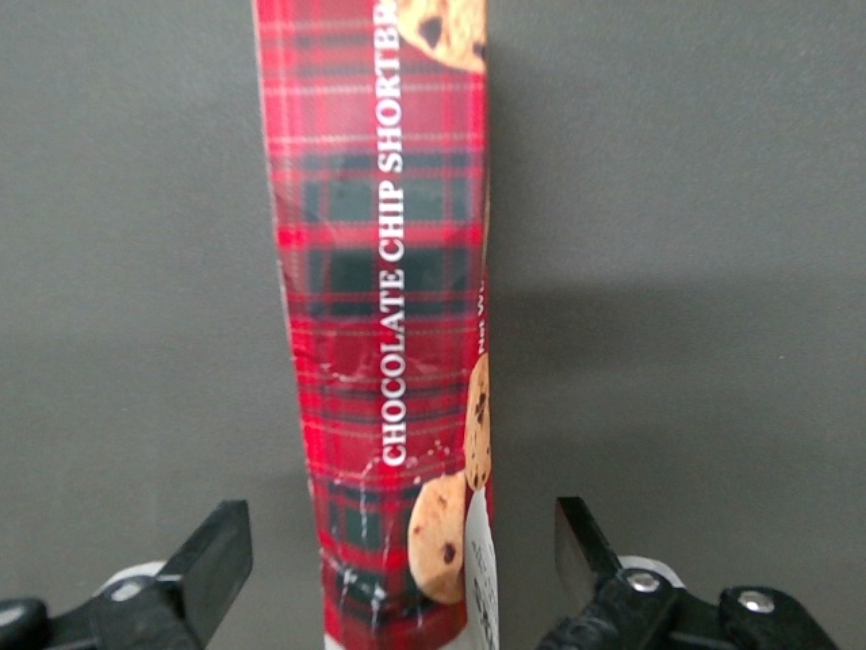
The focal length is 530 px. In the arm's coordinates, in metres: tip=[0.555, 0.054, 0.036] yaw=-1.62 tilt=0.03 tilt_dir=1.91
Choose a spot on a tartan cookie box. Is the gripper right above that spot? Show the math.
Tartan cookie box: pixel (386, 337)
Spot straight below the gripper: (398, 500)
Gap right in the image ≈ 0.006 m, after correcting for the viewing angle (in raw pixels, the point is left of the landing spot)
Gap up in the image ≈ 0.062 m
Image right, in the arm's axes = (cos(yaw), sin(yaw)) = (cos(-1.62), sin(-1.62)) = (-0.049, -0.999)
Image up, in the arm's axes = (-sin(yaw), cos(yaw)) = (0.999, -0.049)
Move = gap right × image right + gap up × image up = 0.006 × (-0.049, -0.999) + 0.062 × (0.999, -0.049) = (0.062, -0.009) m
Target = tip + move = (0.555, 0.054) + (0.062, -0.009) = (0.617, 0.045) m
Distance to move = √(0.062² + (-0.009)²) = 0.063 m
Lined up (within 0.02 m)? 0.063 ≥ 0.02, so no
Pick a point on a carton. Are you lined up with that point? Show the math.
Carton: pixel (398, 542)
Spot straight below the gripper: (398, 500)
Gap right in the image ≈ 0.007 m
Gap up in the image ≈ 0.022 m, after correcting for the viewing angle (in raw pixels, the point is below the landing spot)
Image right, in the arm's axes = (cos(yaw), sin(yaw)) = (cos(-1.62), sin(-1.62)) = (-0.049, -0.999)
Image up, in the arm's axes = (-sin(yaw), cos(yaw)) = (0.999, -0.049)
Move = gap right × image right + gap up × image up = 0.007 × (-0.049, -0.999) + 0.022 × (0.999, -0.049) = (0.022, -0.008) m
Target = tip + move = (0.555, 0.054) + (0.022, -0.008) = (0.577, 0.046) m
Distance to move = √(0.022² + (-0.008)²) = 0.023 m
Lined up (within 0.02 m)? 0.023 ≥ 0.02, so no
